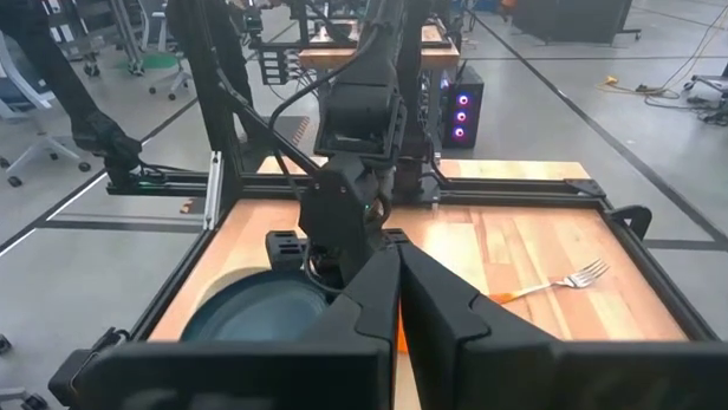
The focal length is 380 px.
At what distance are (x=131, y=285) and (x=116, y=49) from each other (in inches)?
189.56

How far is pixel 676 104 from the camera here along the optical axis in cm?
358.3

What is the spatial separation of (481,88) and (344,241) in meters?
2.764

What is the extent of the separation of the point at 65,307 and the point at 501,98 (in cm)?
384.7

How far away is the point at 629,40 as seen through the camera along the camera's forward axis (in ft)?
17.335

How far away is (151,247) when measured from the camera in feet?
6.811

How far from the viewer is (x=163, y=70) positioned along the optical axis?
476.1 centimetres

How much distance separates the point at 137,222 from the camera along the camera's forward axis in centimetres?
227.6

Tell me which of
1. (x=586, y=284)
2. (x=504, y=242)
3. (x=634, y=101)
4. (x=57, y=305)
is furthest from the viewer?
(x=634, y=101)

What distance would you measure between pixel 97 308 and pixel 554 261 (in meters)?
1.909

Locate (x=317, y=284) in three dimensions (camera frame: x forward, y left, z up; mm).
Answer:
(402, 49, -83)

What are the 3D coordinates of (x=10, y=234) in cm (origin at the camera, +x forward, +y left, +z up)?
(222.0, 207.0, -17.3)

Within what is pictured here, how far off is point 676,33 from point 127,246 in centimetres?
673.4

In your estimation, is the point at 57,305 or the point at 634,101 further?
the point at 634,101

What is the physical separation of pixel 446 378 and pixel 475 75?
3.276 m

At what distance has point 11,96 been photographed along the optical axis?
9.805 ft

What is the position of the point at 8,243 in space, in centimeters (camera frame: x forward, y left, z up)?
(214.7, 200.8, -22.1)

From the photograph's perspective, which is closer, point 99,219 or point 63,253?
point 63,253

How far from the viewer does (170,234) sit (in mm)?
2158

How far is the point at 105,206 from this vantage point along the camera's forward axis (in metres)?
2.436

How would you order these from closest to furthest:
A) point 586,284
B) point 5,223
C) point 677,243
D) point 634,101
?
point 586,284 < point 677,243 < point 5,223 < point 634,101

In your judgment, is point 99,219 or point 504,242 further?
point 99,219

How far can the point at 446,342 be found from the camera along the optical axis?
0.202ft
